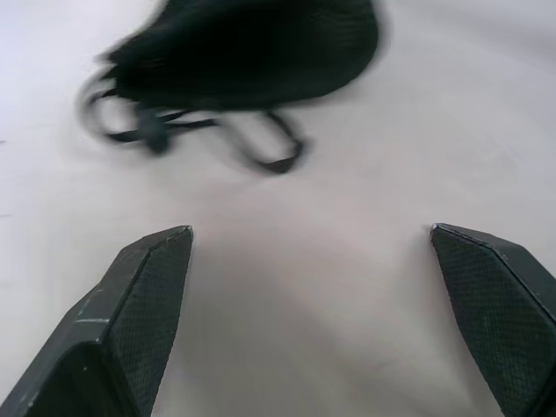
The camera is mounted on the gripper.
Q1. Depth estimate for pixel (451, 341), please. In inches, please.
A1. ~3.5 inches

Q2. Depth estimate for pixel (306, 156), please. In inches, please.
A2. ~4.8 inches

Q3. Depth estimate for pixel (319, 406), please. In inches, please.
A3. ~3.3 inches

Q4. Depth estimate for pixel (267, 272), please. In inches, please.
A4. ~4.0 inches

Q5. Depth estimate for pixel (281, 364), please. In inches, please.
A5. ~3.5 inches

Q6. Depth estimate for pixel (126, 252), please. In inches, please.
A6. ~3.0 inches

